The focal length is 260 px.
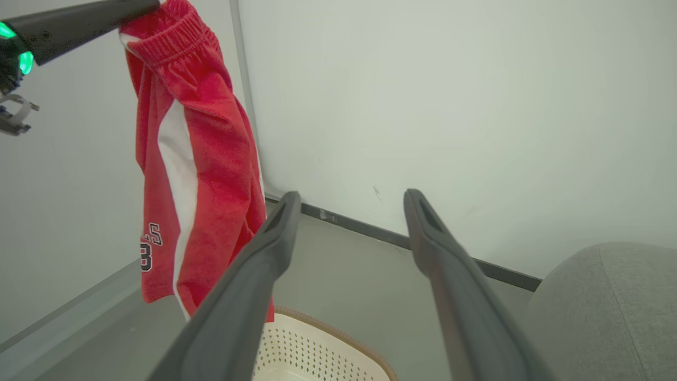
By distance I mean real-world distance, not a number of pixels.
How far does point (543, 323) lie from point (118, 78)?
953 mm

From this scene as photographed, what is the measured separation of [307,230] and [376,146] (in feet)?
1.389

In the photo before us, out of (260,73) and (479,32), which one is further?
(260,73)

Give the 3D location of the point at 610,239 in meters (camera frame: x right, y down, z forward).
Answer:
(0.611, 0.063, 0.568)

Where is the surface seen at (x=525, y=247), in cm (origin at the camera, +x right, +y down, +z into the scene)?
(48.6, 9.4, 67.5)

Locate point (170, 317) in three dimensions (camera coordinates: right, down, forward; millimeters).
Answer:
(-443, 278, 674)

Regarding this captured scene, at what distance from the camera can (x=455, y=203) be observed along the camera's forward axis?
2.361 feet

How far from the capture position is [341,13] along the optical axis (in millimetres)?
643

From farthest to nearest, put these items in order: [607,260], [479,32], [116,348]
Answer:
[116,348] → [479,32] → [607,260]

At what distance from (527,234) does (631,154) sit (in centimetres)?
26.2

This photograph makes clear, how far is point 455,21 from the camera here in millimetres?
534

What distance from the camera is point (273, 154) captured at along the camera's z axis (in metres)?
0.976

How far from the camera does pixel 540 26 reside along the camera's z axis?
0.468m

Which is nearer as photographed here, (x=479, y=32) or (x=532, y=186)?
(x=479, y=32)

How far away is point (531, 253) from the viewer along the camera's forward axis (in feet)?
2.220

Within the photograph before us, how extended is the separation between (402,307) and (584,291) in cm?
43.0

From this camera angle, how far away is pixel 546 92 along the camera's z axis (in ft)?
1.677

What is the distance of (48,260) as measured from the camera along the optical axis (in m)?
0.544

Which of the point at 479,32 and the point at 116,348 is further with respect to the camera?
the point at 116,348

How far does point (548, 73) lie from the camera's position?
1.622 feet

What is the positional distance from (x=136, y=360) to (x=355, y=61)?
89.6cm

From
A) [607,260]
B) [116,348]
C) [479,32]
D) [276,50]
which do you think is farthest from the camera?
[276,50]

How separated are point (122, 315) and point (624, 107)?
1211 millimetres
